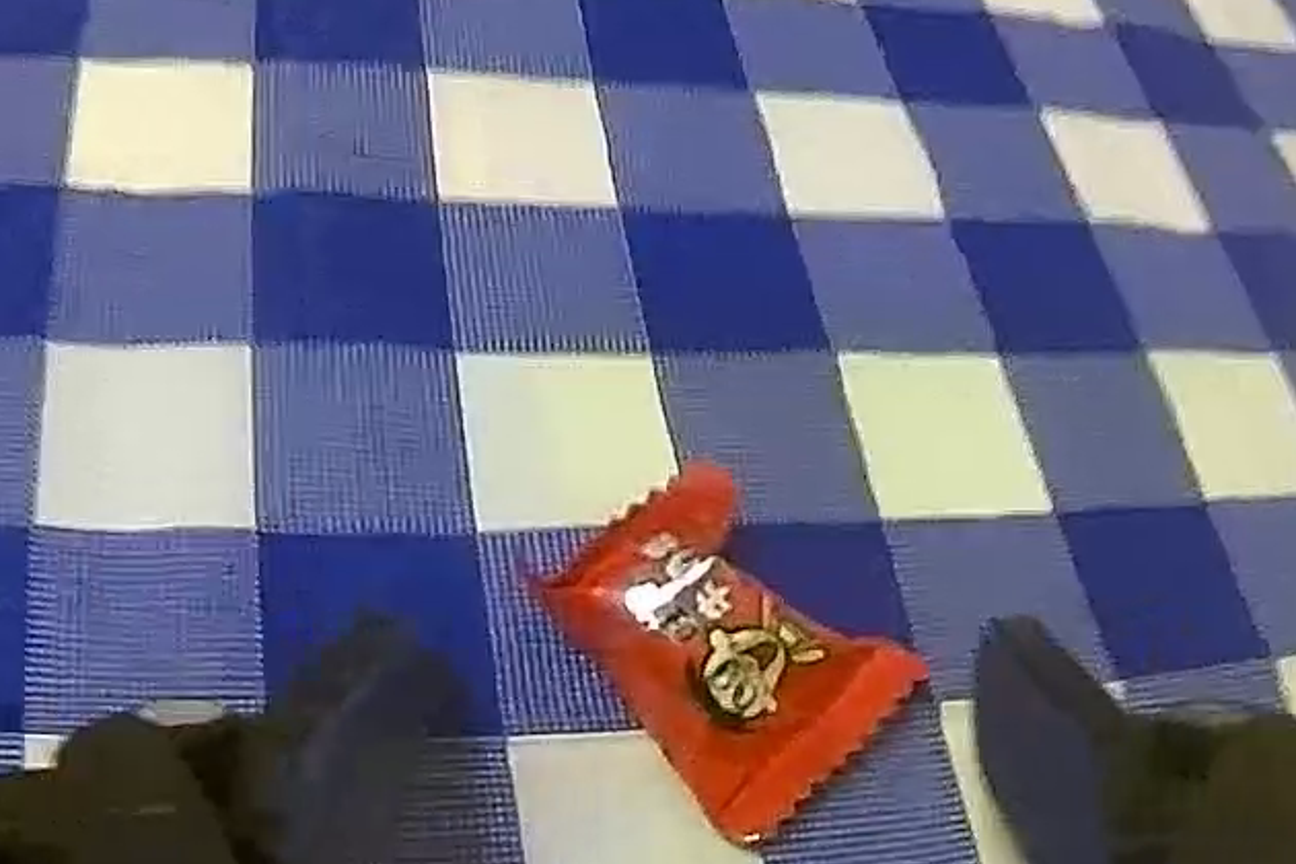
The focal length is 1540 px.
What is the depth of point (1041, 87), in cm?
27.9
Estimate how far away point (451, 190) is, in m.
0.223
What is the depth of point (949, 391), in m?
0.223
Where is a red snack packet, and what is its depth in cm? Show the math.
Pixel: (753, 700)
Opposite edges: (635, 506), (836, 766)
Apparent size = √((836 − 635)² + (766 − 506)²) = 329 px
Real size ≈ 3.8 cm
Depth = focal length × real size ÷ apparent size = 1540 × 3.8 ÷ 329 = 17.8 cm
